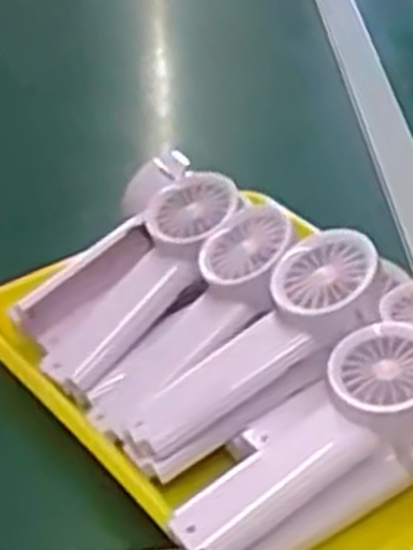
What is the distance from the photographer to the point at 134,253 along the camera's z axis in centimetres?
69.4

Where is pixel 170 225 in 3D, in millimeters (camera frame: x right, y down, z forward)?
(-24, -32, 680)

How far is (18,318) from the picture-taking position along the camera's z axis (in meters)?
0.679

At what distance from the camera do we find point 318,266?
0.587 metres

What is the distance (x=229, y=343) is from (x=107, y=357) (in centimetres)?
8.6

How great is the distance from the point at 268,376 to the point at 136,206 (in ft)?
0.595

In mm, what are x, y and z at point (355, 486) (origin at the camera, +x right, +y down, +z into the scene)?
(81, 116, 543)

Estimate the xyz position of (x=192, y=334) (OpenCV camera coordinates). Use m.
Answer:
(-0.008, 0.037, 0.629)

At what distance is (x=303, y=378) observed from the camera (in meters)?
0.591

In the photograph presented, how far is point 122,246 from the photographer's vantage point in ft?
2.281

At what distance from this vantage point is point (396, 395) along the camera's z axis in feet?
1.757

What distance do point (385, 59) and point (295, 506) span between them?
4.239 ft

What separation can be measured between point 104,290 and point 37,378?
0.079 metres

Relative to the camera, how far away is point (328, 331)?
573 mm

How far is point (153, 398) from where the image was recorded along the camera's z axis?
598 mm

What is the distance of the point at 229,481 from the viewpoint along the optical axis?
1.755 feet

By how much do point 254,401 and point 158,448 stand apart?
2.41 inches
